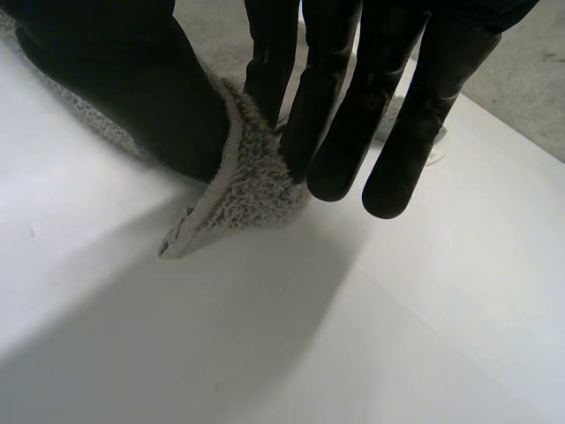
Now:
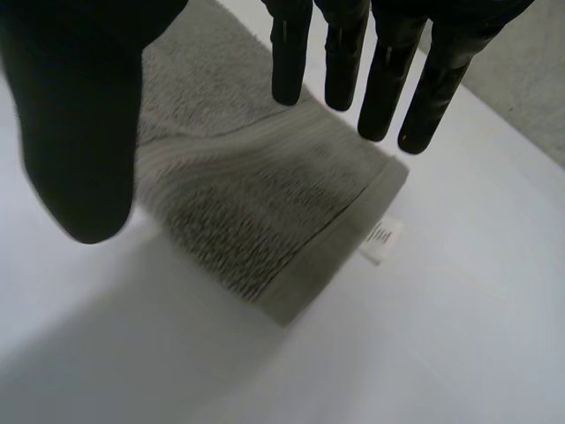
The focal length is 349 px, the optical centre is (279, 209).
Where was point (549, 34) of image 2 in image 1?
[523, 25]
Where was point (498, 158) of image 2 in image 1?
[492, 147]
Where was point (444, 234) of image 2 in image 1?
[460, 221]
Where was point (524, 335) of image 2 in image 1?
[558, 317]
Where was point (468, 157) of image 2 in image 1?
[465, 147]
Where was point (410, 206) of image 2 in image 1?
[423, 195]
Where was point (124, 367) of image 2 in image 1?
[151, 390]
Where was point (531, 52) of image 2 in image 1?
[507, 44]
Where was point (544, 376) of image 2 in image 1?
out of view
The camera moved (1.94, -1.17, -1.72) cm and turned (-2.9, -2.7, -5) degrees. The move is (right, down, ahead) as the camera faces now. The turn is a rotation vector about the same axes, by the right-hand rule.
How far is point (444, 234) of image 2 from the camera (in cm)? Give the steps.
In image 1: (460, 221)
Lens distortion: small
With the camera's turn undone = (460, 221) rotated by (2.9, 2.7, 5) degrees = (480, 220)
Disparity in x = 480 - 444 = 36 px
Pixels from centre = 480 - 279 = 201 px
Depth = (focal length · move right - pixels from centre · move ahead) / disparity = (349 · 1.94 - 201 · (-1.72)) / 36 = (677.06 - (-345.72)) / 36 = 1022.78 / 36 = 28.4 cm
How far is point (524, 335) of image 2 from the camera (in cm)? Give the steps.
In image 1: (558, 317)
Lens distortion: small
With the camera's turn undone = (558, 317) rotated by (2.9, 2.7, 5) degrees = (571, 327)
Disparity in x = 571 - 524 = 47 px
Pixels from centre = 571 - 279 = 292 px
Depth = (focal length · move right - pixels from centre · move ahead) / disparity = (349 · 1.94 - 292 · (-1.72)) / 47 = (677.06 - (-502.24)) / 47 = 1179.3 / 47 = 25.1 cm
